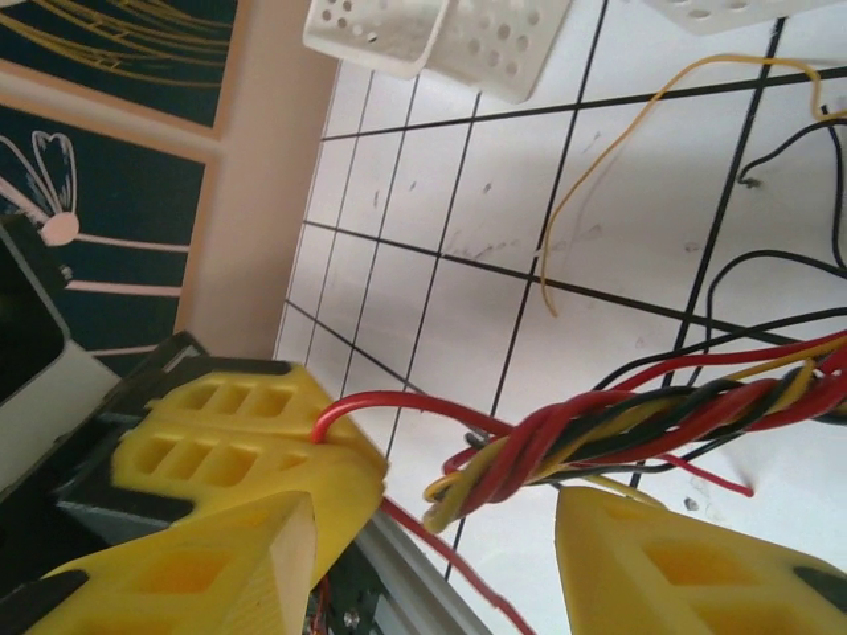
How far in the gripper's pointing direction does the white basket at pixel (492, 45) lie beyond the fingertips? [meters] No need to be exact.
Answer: Around 0.27 meters forward.
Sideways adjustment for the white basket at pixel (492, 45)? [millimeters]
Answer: That's 37 millimeters to the right.
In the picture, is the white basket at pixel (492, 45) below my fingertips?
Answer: No.
